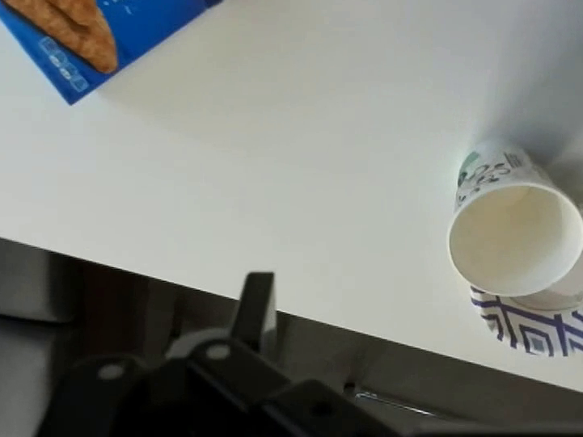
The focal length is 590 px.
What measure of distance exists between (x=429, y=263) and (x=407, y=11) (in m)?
0.222

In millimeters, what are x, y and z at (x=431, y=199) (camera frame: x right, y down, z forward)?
(122, -17, 512)

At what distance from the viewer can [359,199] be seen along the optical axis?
525 millimetres

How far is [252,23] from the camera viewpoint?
0.471m

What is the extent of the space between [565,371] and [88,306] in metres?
0.806

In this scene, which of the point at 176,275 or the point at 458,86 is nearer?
the point at 458,86

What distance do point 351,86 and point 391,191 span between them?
99mm

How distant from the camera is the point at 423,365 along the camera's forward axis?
1365 mm

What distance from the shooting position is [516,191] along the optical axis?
1.471 feet

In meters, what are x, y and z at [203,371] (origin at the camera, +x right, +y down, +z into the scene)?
(-0.016, 0.028, 0.110)

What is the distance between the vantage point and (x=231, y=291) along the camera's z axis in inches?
23.36

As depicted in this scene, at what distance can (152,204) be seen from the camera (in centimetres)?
56.7

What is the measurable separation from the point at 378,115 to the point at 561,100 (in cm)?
14.1

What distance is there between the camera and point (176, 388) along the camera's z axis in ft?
0.368

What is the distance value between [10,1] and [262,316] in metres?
0.421

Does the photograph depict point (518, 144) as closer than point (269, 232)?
Yes

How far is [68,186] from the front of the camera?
57.7cm

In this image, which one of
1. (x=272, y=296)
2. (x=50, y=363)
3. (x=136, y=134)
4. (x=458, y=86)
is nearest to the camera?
(x=272, y=296)

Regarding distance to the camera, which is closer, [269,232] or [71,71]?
[71,71]

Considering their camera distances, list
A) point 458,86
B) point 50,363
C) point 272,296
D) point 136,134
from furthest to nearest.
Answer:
point 50,363 > point 136,134 > point 458,86 > point 272,296

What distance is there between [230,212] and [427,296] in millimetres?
202

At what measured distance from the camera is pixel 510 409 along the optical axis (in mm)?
1360

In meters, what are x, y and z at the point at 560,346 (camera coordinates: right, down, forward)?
(0.224, 0.106, 0.480)
